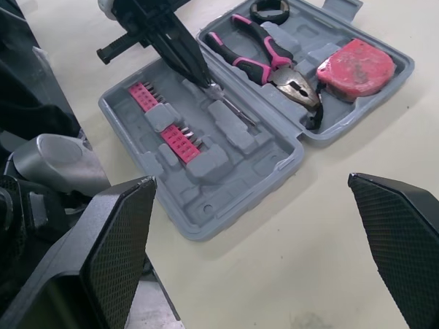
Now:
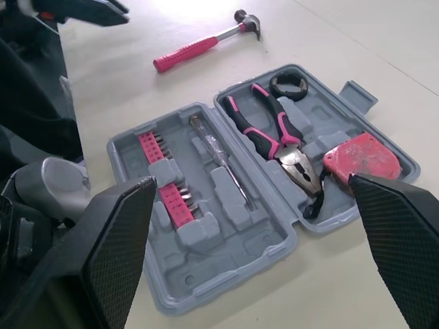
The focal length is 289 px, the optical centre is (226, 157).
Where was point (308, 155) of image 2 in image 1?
[302, 72]
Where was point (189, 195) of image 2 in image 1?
[191, 132]
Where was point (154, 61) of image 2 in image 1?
hidden
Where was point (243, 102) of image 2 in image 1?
[227, 36]
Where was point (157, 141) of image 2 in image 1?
[148, 90]
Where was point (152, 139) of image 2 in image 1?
[143, 89]
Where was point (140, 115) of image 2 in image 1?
[124, 71]
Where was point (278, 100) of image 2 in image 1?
[261, 26]
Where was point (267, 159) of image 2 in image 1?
[261, 84]
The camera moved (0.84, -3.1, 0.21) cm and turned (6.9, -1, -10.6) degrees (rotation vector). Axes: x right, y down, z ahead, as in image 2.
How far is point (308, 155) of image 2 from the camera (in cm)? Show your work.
In image 1: (302, 72)
Lens distortion: small
Without the rotation = (302, 72) rotated by (-6.9, 1, 10.6) degrees = (316, 124)
Disparity in y = 124 - 155 = -31 px
Pixels from centre = 124 - 157 = -33 px
Depth = (focal length * move down - pixels from centre * move ahead) / disparity = (289 * (-3.1) - (-33) * 0.21) / (-31) = (-895.9 - (-6.93)) / (-31) = -888.97 / (-31) = 28.7 cm
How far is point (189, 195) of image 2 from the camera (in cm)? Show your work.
In image 1: (191, 132)
Lens distortion: small
Without the rotation = (191, 132) rotated by (-6.9, 1, 10.6) degrees = (198, 161)
Disparity in y = 161 - 195 = -34 px
Pixels from centre = 161 - 157 = 4 px
Depth = (focal length * move down - pixels from centre * move ahead) / disparity = (289 * (-3.1) - 4 * 0.21) / (-34) = (-895.9 - 0.84) / (-34) = -896.74 / (-34) = 26.4 cm
